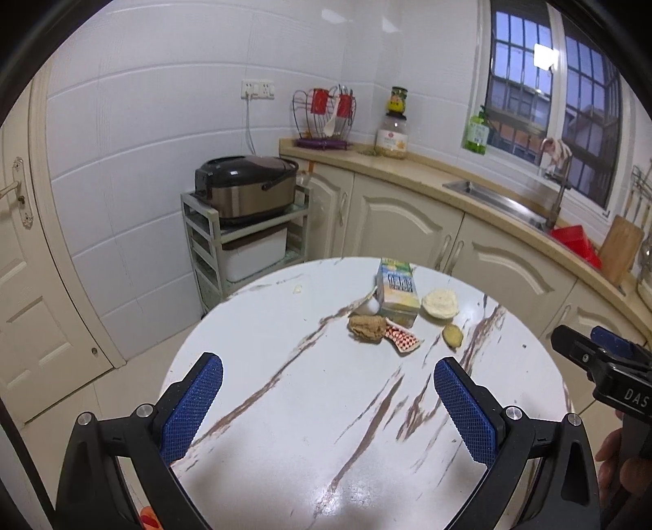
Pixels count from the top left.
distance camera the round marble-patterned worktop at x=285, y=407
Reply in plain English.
Depth: 25.0 centimetres.
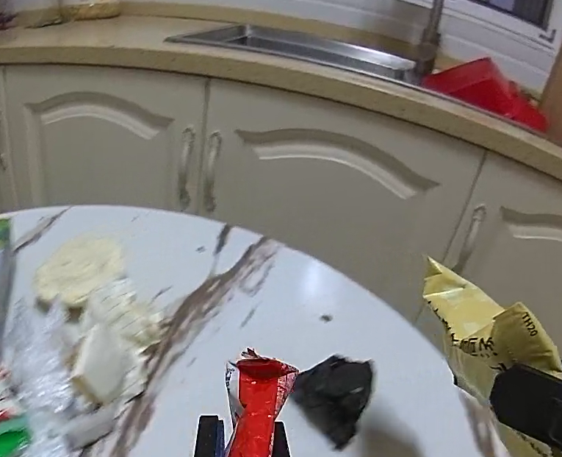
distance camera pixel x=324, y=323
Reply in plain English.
Depth: 36.5 centimetres.
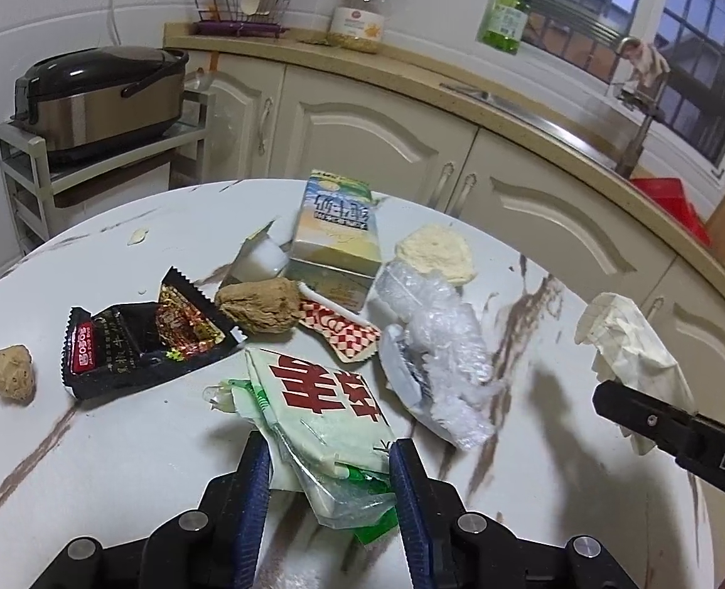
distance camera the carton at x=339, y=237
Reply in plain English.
Depth: 24.7 centimetres.
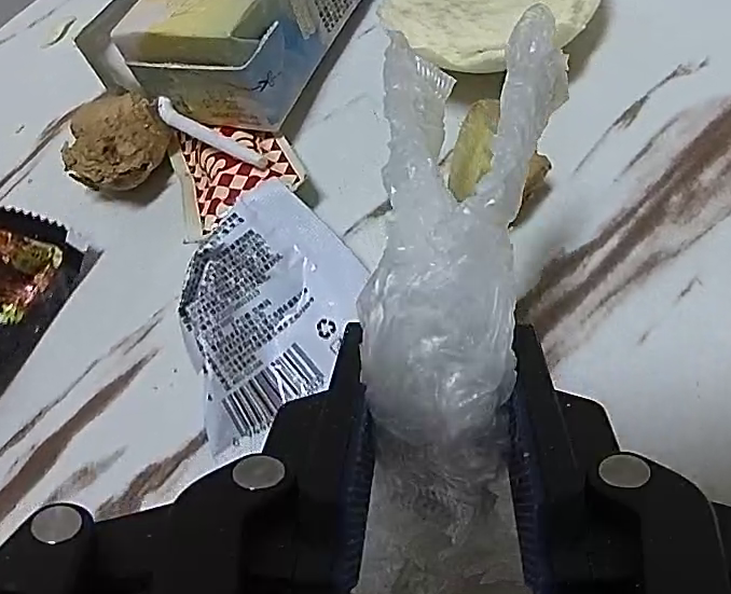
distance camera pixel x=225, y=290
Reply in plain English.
Depth: 15.8 centimetres.
